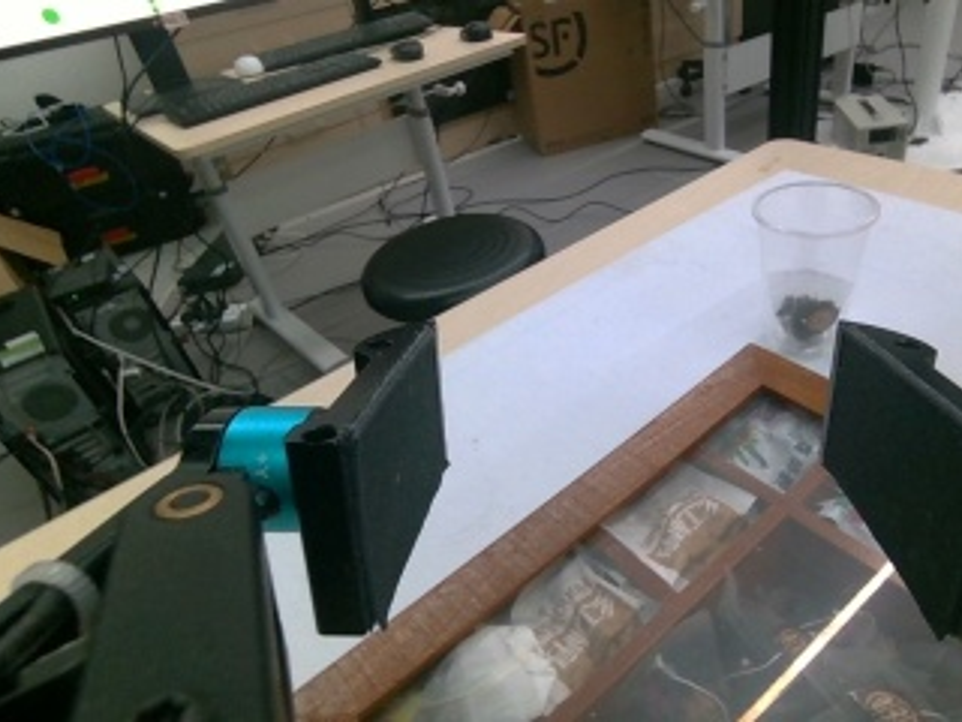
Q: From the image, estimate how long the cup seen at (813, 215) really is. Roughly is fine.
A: 9 cm
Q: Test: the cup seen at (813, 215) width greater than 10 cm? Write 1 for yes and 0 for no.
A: 0
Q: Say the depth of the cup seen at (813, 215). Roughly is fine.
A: 41 cm
